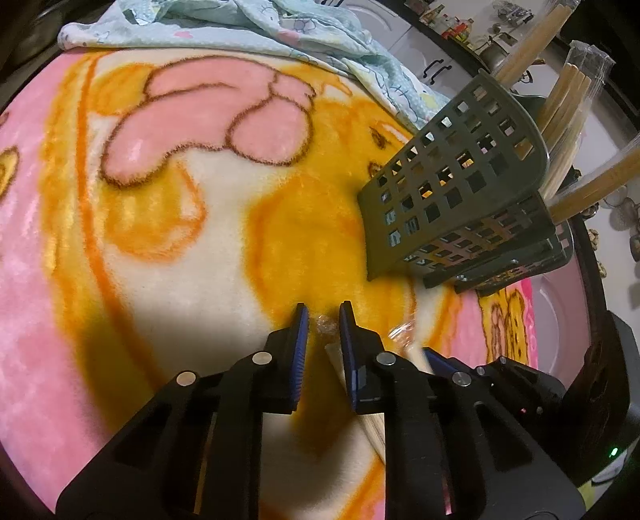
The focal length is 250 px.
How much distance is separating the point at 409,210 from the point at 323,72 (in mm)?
211

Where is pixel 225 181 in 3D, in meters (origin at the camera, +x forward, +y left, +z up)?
(0.121, 0.050, 0.039)

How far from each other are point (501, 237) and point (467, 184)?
41 millimetres

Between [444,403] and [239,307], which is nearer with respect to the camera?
[444,403]

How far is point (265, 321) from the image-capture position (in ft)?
0.351

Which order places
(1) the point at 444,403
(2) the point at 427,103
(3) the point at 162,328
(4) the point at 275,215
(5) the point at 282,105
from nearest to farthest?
(1) the point at 444,403
(3) the point at 162,328
(4) the point at 275,215
(5) the point at 282,105
(2) the point at 427,103

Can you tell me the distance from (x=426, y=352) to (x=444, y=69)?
103.9 centimetres

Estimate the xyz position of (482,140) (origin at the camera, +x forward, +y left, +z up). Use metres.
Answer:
(0.086, -0.075, 0.053)

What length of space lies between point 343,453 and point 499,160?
15.9cm

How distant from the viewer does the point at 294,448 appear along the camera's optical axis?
89 millimetres

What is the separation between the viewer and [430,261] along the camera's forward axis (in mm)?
141

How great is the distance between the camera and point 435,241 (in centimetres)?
11.4

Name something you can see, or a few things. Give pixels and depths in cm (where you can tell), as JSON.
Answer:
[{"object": "light blue patterned cloth", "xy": [248, 28]}, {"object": "bed", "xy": [300, 233], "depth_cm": 13.3}, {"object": "grey-green perforated utensil caddy", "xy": [456, 176], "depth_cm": 10.0}, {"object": "wrapped wooden utensil", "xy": [336, 360], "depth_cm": 11.5}]

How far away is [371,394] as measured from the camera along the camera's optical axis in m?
0.063

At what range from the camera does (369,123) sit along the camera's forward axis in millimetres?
220

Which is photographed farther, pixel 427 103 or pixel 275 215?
pixel 427 103

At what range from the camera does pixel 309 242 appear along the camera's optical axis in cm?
13.4

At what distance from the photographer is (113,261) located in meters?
0.080
